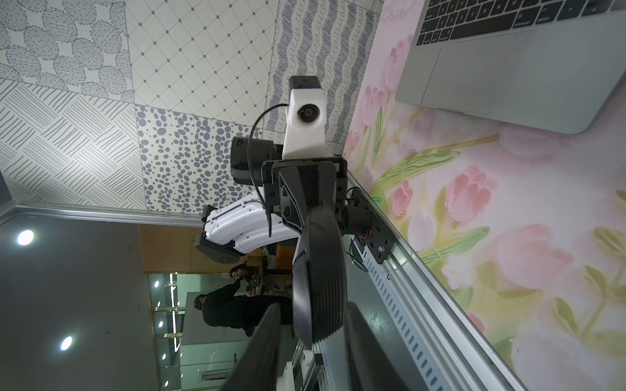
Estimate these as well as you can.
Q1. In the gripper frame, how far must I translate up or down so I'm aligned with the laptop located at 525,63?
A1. 98 millimeters up

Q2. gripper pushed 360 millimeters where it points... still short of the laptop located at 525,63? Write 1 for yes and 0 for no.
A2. 0

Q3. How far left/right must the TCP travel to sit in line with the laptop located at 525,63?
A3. 237 millimeters to the right

